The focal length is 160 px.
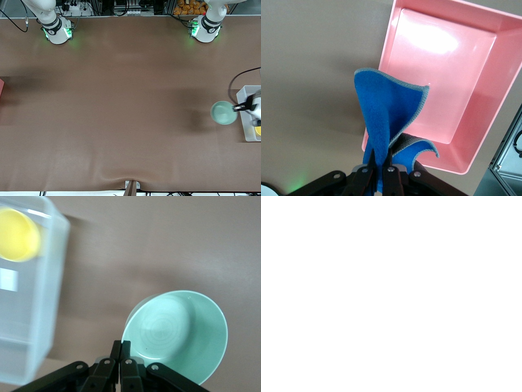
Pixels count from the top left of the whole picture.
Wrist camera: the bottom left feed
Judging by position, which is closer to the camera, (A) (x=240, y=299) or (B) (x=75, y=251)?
(B) (x=75, y=251)

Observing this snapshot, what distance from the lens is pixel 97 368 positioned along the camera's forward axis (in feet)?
0.354

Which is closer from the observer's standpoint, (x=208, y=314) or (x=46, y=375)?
(x=46, y=375)

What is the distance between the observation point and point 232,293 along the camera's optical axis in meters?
0.370

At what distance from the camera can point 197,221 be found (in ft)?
1.079

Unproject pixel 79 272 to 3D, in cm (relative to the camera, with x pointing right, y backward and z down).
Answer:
(-11.4, -34.3, -4.9)

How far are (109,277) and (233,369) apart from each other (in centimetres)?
41.1

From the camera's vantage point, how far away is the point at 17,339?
373 mm

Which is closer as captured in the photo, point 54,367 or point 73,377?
point 73,377

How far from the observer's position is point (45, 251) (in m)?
0.235

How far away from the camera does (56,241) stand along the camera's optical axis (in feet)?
0.850

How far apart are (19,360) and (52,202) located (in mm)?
330

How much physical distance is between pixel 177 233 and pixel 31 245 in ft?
0.977

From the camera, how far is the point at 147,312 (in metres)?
0.212

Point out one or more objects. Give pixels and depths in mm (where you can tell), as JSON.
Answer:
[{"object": "clear bin", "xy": [49, 298]}, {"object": "bowl", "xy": [183, 331], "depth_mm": 215}, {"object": "cup", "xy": [16, 234], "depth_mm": 279}]

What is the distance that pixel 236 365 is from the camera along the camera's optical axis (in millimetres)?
420

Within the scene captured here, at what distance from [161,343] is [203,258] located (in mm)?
229

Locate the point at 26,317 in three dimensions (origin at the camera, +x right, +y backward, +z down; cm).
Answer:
(-24.2, -36.0, 4.9)
